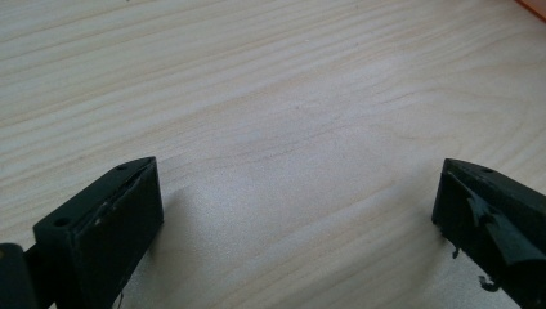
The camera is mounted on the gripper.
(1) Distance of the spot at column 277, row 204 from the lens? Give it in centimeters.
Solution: 10.3 cm
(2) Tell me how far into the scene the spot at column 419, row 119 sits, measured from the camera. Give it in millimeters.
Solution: 121 mm
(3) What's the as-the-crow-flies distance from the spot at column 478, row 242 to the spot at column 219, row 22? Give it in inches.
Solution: 5.7 in
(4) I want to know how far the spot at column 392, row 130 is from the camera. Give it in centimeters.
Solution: 11.8 cm
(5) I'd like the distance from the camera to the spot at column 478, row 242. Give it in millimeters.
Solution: 67 mm
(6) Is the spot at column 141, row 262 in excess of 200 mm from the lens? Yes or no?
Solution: no
